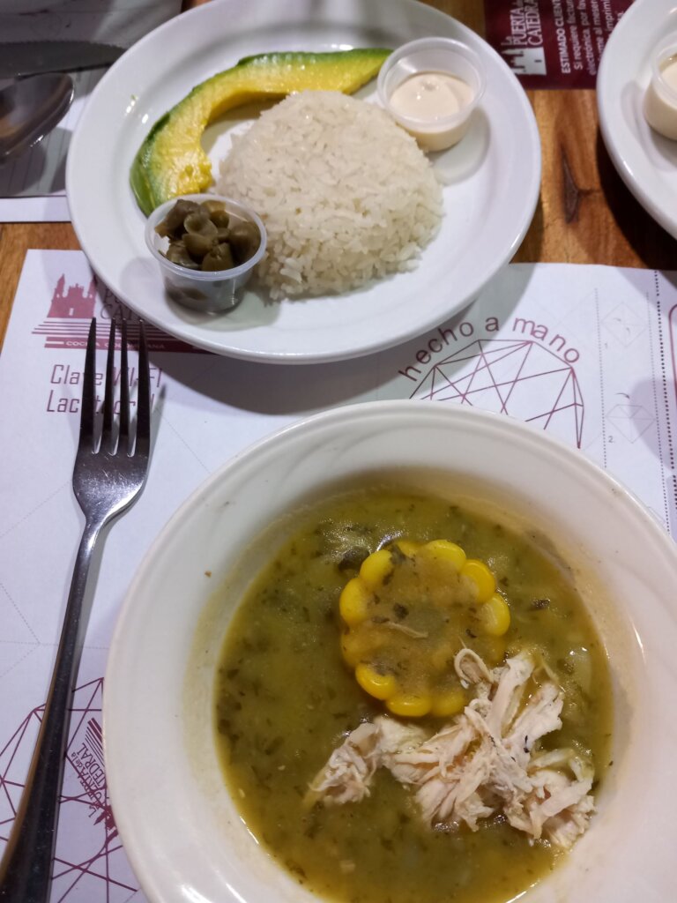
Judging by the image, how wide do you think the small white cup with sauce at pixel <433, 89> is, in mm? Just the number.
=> 57
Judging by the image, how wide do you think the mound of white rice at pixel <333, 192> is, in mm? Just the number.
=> 100
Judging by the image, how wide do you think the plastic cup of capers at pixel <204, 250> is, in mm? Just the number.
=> 54
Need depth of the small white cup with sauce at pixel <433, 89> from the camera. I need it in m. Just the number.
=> 0.462
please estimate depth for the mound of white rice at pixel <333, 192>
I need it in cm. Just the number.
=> 42.9
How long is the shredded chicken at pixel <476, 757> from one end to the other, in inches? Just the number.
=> 3.8
